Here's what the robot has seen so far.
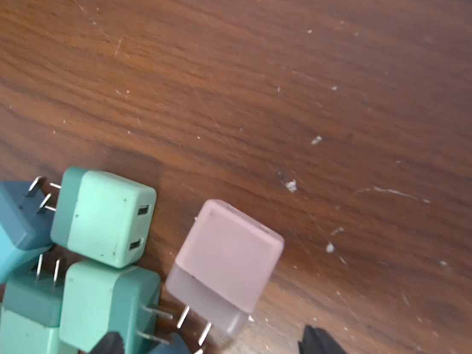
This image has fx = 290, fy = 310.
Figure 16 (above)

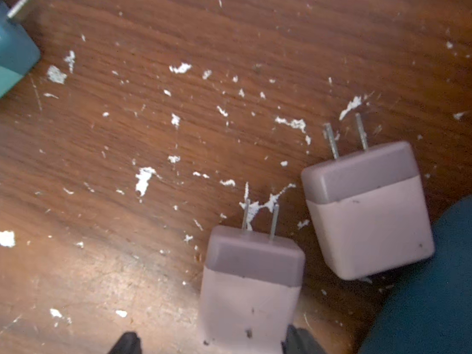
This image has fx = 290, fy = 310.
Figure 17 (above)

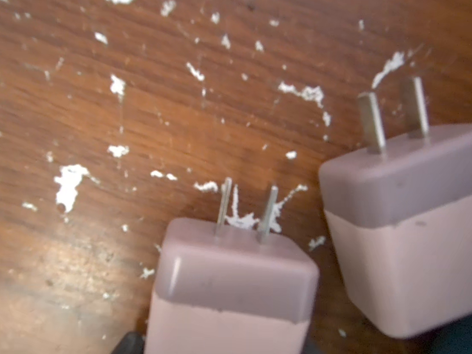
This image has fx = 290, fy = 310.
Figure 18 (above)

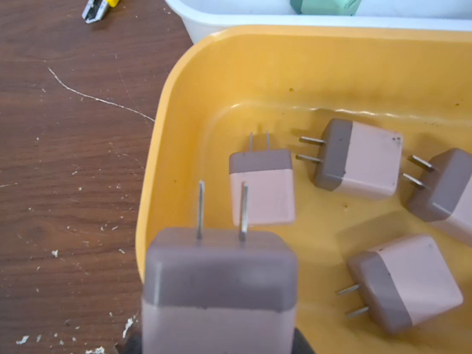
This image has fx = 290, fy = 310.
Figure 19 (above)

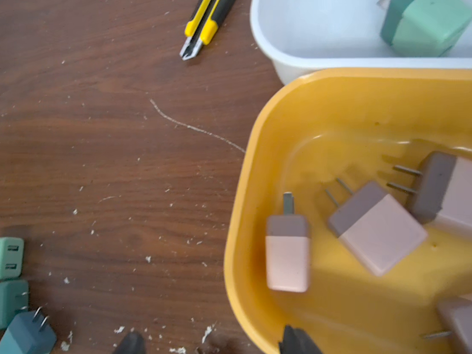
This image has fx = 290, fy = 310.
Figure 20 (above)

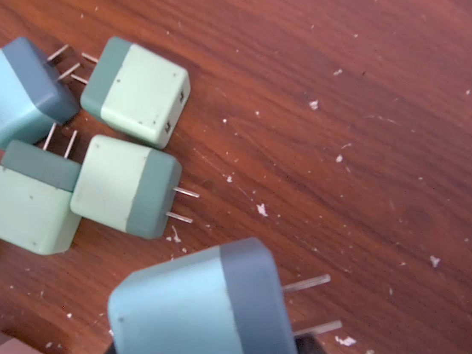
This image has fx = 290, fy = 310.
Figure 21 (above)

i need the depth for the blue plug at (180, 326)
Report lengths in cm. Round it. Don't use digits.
eight centimetres
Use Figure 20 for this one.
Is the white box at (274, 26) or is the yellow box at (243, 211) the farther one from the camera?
the white box
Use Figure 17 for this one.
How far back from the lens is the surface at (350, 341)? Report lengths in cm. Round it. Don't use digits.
fifteen centimetres
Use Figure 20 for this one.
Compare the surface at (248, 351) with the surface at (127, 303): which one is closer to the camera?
the surface at (248, 351)
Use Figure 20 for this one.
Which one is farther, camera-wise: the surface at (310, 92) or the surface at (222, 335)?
the surface at (222, 335)
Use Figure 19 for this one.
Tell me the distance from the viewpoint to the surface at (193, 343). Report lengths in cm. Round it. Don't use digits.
eight centimetres
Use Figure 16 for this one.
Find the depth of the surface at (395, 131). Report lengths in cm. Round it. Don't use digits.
fifteen centimetres
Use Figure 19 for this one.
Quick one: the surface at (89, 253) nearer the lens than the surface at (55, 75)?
yes
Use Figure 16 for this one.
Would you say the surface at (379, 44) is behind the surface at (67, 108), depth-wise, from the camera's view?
no
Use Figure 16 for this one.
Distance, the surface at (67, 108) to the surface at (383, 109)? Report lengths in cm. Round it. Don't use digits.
nineteen centimetres
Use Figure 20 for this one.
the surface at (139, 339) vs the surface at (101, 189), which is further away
the surface at (101, 189)
